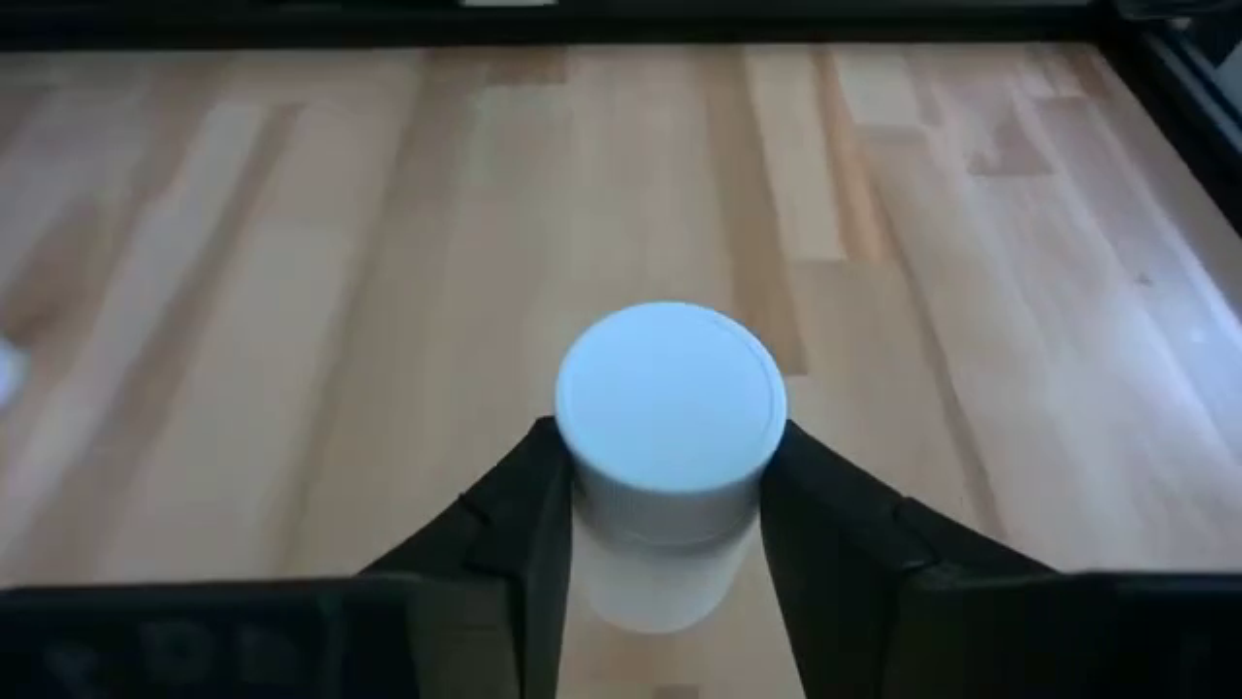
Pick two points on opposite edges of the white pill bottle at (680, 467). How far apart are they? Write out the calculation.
True span ≈ 2.7 cm
Edge pixels: (575, 467), (765, 467)
Apparent span = 765 − 575 = 190 px
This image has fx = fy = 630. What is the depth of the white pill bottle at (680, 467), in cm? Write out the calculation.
Depth = focal length × true span ÷ apparent span = 630 × 2.7 ÷ 190 = 9.0 cm
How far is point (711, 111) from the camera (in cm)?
29.6
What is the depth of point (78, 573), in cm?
18.3
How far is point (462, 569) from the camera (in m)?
0.059
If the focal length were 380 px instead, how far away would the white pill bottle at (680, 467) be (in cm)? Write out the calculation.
Depth = focal length × true span ÷ apparent span = 380 × 2.7 ÷ 190 = 5.4 cm
